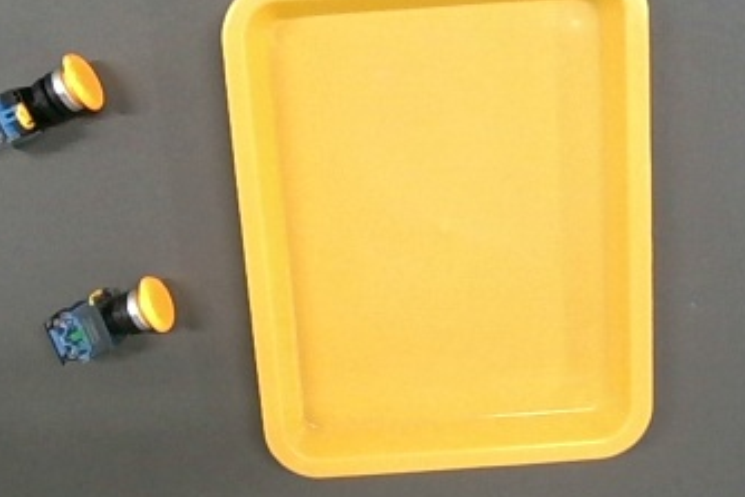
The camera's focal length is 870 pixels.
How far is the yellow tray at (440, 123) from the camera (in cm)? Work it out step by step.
Actual size ~ 26.5 cm
Edge pixels: (244, 230), (649, 204)
Size in pixels = sqrt((649 - 244)**2 + (230 - 204)**2) = 406 px
Depth = focal length * actual size / size in pixels = 870 * 26.5 / 406 = 56.8 cm
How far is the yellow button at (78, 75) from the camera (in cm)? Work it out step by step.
Actual size ~ 3.8 cm
Edge pixels: (67, 53), (95, 109)
Size in pixels = sqrt((95 - 67)**2 + (109 - 53)**2) = 63 px
Depth = focal length * actual size / size in pixels = 870 * 3.8 / 63 = 52.5 cm
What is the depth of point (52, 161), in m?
0.584
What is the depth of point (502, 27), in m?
0.561
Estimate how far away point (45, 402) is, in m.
0.618
